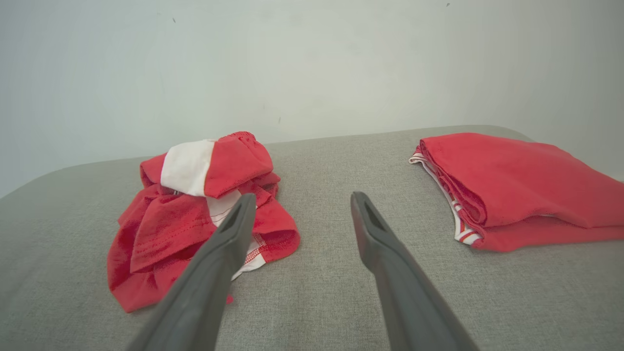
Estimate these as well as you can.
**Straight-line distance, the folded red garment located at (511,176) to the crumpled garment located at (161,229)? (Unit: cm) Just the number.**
32.2

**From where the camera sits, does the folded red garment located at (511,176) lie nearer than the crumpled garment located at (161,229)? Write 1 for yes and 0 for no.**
0

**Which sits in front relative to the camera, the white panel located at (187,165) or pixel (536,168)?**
white panel located at (187,165)

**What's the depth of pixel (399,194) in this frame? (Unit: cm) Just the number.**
27.6

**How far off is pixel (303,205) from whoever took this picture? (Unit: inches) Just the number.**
10.9

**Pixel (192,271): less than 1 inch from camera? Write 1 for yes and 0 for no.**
0

